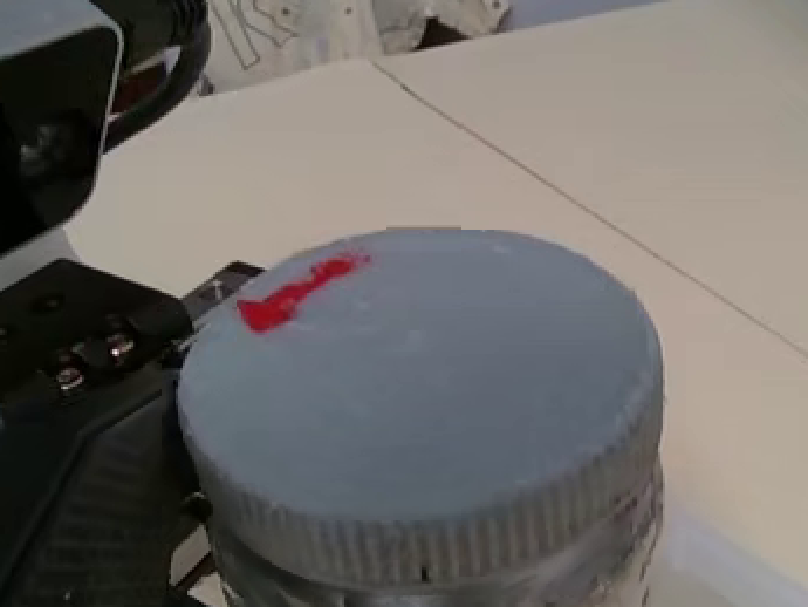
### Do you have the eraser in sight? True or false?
False

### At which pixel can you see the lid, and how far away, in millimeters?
(x=413, y=399), 91 mm

